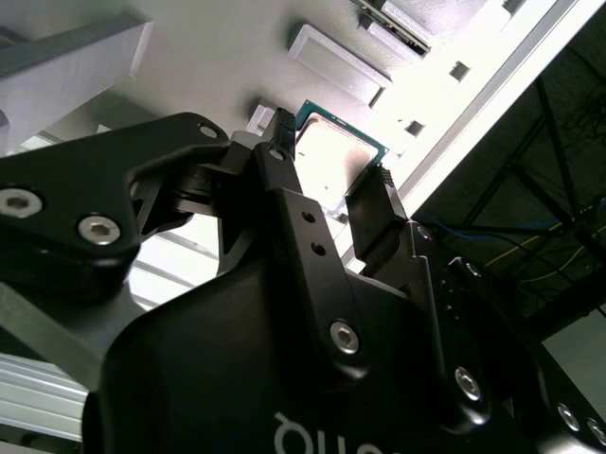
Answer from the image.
Depth-wise, of the surface at (401, 241) and the surface at (575, 354), the nearer is the surface at (401, 241).
The estimated depth of the surface at (572, 327) from the camera is 108.3 cm.
The scene depth at the surface at (77, 126) is 22.7 cm.
Between the surface at (295, 81) and the surface at (603, 139), the one that comes first in depth is the surface at (295, 81).
The range from the camera to the surface at (603, 129) is 109.5 cm.
The vector from the surface at (77, 126) to the surface at (572, 327) has a length of 131.4 cm.
